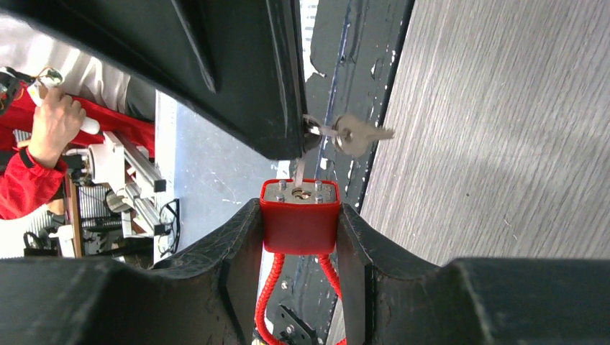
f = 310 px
> The spot at pixel (414, 178) is how far from the camera (cm)? Return JSON.
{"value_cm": 26.1}
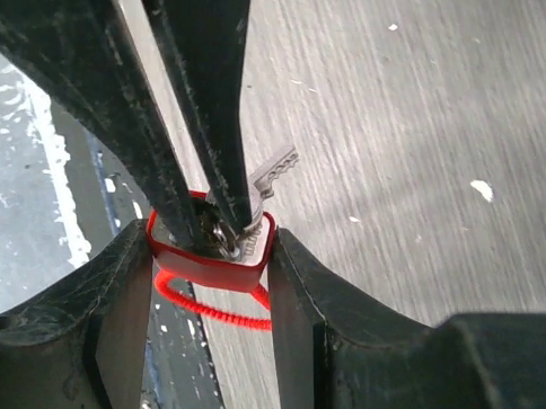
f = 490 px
> The spot at pixel (301, 205) is how far from the camera (cm)? Return JSON.
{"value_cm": 27.3}
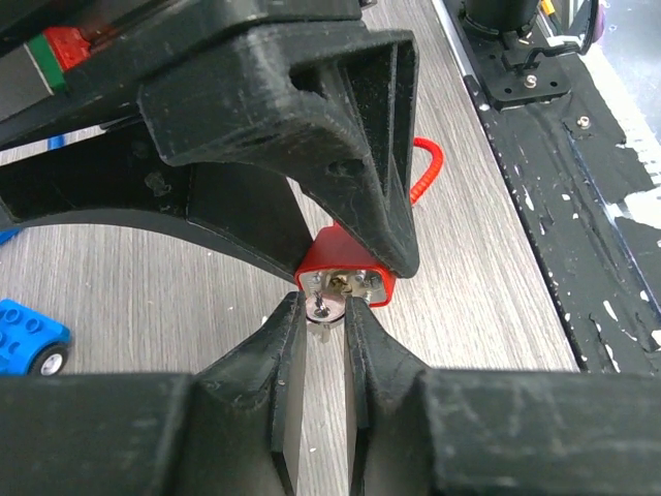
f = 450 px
> The spot at pixel (517, 22) is how far from the camera (cm)? Return JSON.
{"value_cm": 38.7}
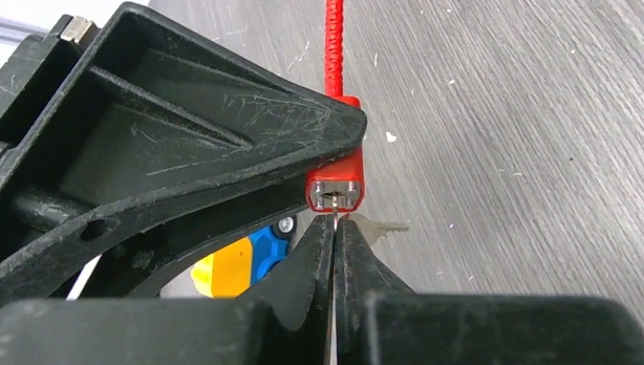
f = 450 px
> The spot at pixel (218, 40) is how far from the camera (cm)? Return JSON.
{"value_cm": 56.9}
